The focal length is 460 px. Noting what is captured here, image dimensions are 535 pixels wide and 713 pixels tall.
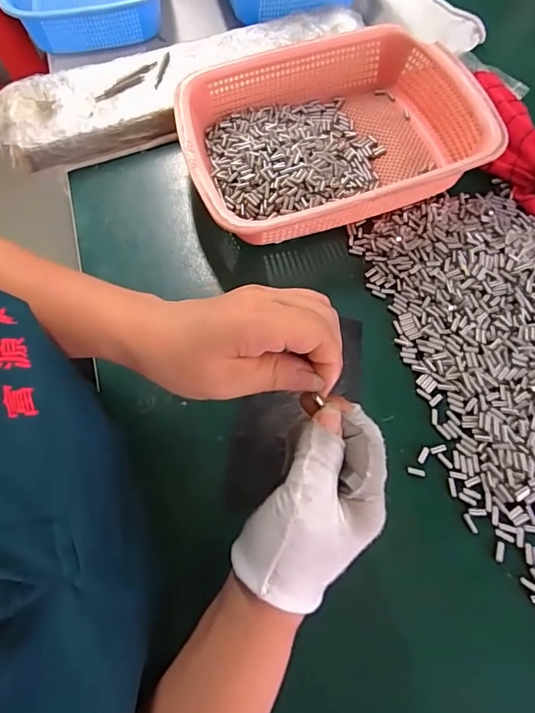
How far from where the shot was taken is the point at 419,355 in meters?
0.426

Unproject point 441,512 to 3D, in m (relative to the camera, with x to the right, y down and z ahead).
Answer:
(0.133, 0.110, 0.400)

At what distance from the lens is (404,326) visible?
17.09 inches

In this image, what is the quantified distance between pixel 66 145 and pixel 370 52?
358 mm

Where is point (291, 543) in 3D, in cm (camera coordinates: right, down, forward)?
(1.1, 9.0, 26.8)

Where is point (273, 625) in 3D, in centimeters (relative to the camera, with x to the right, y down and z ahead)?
(0.1, 13.7, 28.8)

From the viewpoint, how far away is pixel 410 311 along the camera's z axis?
43.6cm

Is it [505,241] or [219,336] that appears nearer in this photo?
[219,336]

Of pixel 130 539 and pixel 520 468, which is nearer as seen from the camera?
pixel 130 539

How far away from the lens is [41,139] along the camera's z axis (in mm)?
434

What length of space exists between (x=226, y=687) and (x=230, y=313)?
0.638 ft

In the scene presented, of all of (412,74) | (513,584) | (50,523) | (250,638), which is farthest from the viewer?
(412,74)

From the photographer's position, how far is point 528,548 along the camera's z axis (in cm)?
38.8

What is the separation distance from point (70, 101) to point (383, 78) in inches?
14.37

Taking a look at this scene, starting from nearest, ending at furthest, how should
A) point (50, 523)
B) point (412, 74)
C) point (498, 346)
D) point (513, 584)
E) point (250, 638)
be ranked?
1. point (50, 523)
2. point (250, 638)
3. point (513, 584)
4. point (498, 346)
5. point (412, 74)

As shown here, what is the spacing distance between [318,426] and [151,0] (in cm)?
52.4

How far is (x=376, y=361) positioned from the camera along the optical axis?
0.427 meters

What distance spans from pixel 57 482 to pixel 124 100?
0.411 meters

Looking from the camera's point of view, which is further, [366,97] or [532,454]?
[366,97]

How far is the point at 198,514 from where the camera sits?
0.388 meters

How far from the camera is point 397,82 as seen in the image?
0.494m

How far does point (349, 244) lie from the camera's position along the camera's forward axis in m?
0.456
